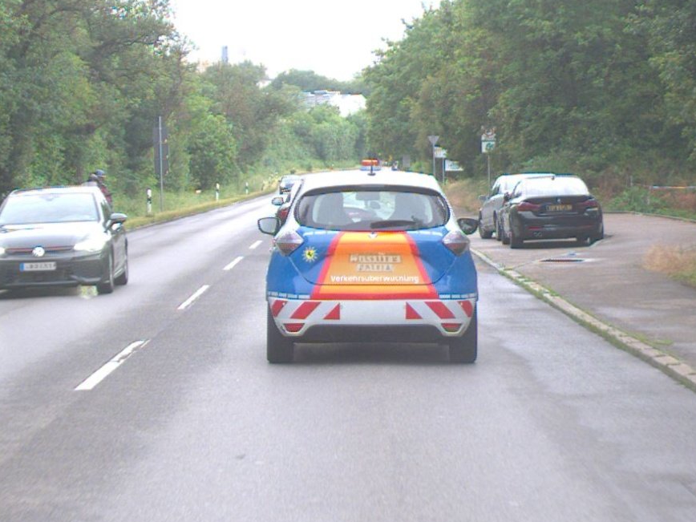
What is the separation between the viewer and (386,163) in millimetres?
22268

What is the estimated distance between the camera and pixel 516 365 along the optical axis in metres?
21.9

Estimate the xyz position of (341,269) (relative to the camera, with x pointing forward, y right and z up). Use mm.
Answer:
(20838, -47, -59)

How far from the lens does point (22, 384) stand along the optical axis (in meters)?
20.3

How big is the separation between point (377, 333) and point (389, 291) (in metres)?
0.34

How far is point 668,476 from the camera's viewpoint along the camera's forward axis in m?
14.3

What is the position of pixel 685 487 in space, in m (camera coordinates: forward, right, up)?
(13.59, 1.67, -1.11)

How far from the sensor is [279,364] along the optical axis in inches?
852

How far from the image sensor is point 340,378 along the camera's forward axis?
813 inches

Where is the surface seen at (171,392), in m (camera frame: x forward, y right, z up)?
(18.92, -1.21, -0.90)

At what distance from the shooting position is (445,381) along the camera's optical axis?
20.1 metres

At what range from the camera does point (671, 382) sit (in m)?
20.1

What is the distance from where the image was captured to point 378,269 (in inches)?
827
